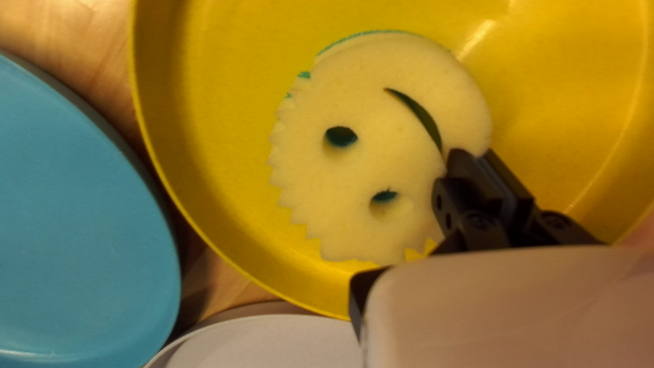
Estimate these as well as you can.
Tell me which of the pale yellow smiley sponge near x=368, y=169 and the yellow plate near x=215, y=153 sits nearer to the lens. The pale yellow smiley sponge.
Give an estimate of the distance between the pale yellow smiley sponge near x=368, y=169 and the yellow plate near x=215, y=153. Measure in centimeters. Approx. 8.7 centimetres.
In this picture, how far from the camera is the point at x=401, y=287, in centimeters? Approx. 7.3 centimetres.
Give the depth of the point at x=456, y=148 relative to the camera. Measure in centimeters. Approx. 14.8 centimetres.
